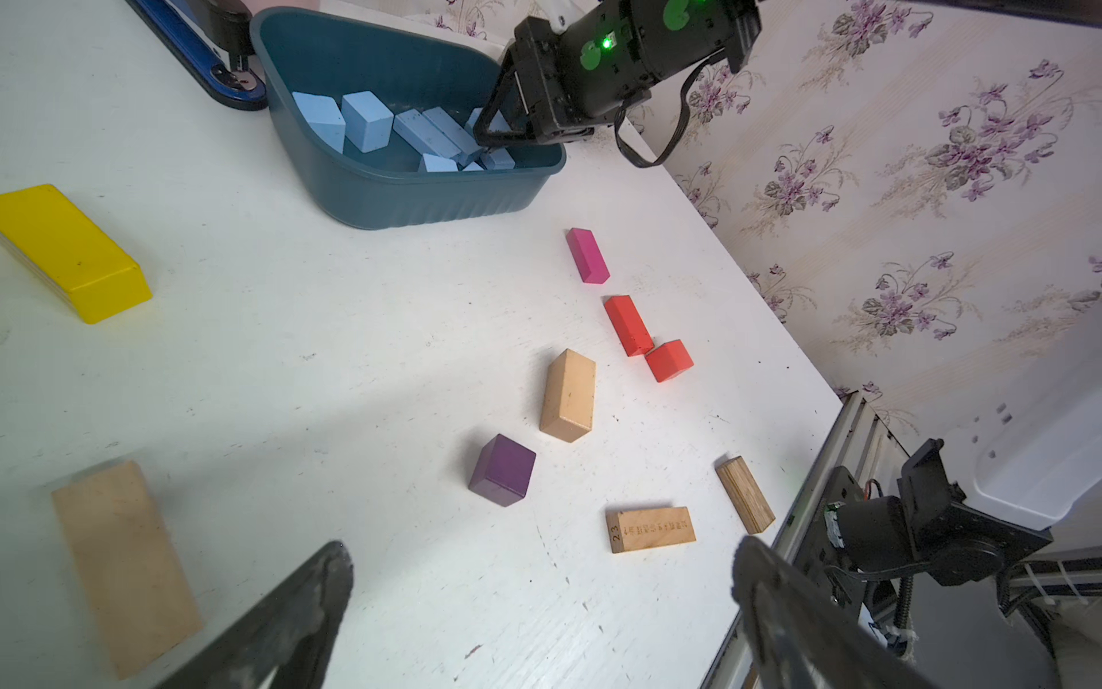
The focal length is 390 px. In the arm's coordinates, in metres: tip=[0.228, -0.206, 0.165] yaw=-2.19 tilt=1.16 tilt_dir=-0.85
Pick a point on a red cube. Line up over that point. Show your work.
Red cube: at (668, 359)
Spot straight below the gripper: (408, 604)
Gap right in the image: about 0.208 m
Gap up in the image: about 0.196 m
Image right, in the arm's axes = (cos(yaw), sin(yaw)) = (cos(-2.19), sin(-2.19)) = (-0.580, -0.814)
Image up, in the arm's axes = (-sin(yaw), cos(yaw)) = (0.814, -0.580)
Move = gap right * image right + gap up * image up = 0.208 * (-0.580, -0.814) + 0.196 * (0.814, -0.580) = (0.039, -0.283) m
New position = tip + move = (0.228, -0.206) + (0.039, -0.283) = (0.267, -0.489) m
Distance to move = sqrt(0.039^2 + (-0.283)^2) = 0.286 m
Lined up before moving (within 0.02 m)? 0.286 >= 0.02, so no
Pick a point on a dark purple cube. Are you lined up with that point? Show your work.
Dark purple cube: at (501, 471)
Spot straight below the gripper: (408, 604)
Gap right in the image: about 0.037 m
Gap up in the image: about 0.064 m
Image right, in the arm's axes = (cos(yaw), sin(yaw)) = (cos(-2.19), sin(-2.19)) = (-0.580, -0.814)
Image up, in the arm's axes = (-sin(yaw), cos(yaw)) = (0.814, -0.580)
Move = gap right * image right + gap up * image up = 0.037 * (-0.580, -0.814) + 0.064 * (0.814, -0.580) = (0.031, -0.067) m
New position = tip + move = (0.228, -0.206) + (0.031, -0.067) = (0.259, -0.273) m
Distance to move = sqrt(0.031^2 + (-0.067)^2) = 0.074 m
Lined up (within 0.02 m)? 0.074 >= 0.02, so no
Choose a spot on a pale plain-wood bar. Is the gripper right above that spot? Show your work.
Pale plain-wood bar: at (570, 393)
Spot straight below the gripper: (408, 604)
Gap right in the image: about 0.087 m
Gap up in the image: about 0.127 m
Image right, in the arm's axes = (cos(yaw), sin(yaw)) = (cos(-2.19), sin(-2.19)) = (-0.580, -0.814)
Image up, in the arm's axes = (-sin(yaw), cos(yaw)) = (0.814, -0.580)
Move = gap right * image right + gap up * image up = 0.087 * (-0.580, -0.814) + 0.127 * (0.814, -0.580) = (0.053, -0.144) m
New position = tip + move = (0.228, -0.206) + (0.053, -0.144) = (0.281, -0.350) m
Distance to move = sqrt(0.053^2 + (-0.144)^2) = 0.153 m
Lined up (within 0.02 m)? 0.153 >= 0.02, so no
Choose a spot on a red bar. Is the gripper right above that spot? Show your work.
Red bar: at (628, 324)
Spot straight below the gripper: (408, 604)
Gap right in the image: about 0.168 m
Gap up in the image: about 0.229 m
Image right, in the arm's axes = (cos(yaw), sin(yaw)) = (cos(-2.19), sin(-2.19)) = (-0.580, -0.814)
Image up, in the arm's axes = (-sin(yaw), cos(yaw)) = (0.814, -0.580)
Move = gap right * image right + gap up * image up = 0.168 * (-0.580, -0.814) + 0.229 * (0.814, -0.580) = (0.089, -0.270) m
New position = tip + move = (0.228, -0.206) + (0.089, -0.270) = (0.317, -0.476) m
Distance to move = sqrt(0.089^2 + (-0.270)^2) = 0.284 m
Lined up (within 0.02 m)? 0.284 >= 0.02, so no
